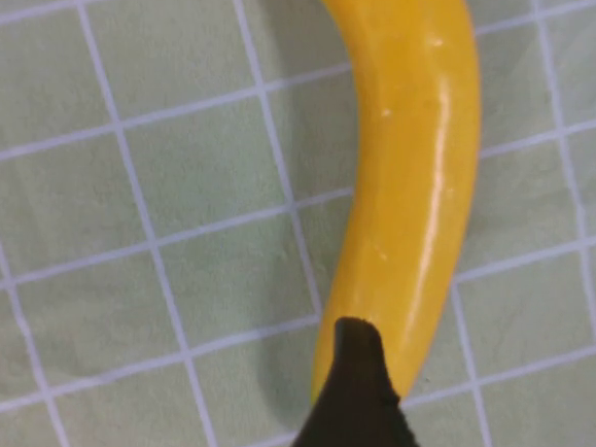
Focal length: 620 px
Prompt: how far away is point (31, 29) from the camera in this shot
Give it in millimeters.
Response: 204 millimeters

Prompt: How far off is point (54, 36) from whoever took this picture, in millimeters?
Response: 204 millimeters

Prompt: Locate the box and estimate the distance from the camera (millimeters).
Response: I can't spot any box.

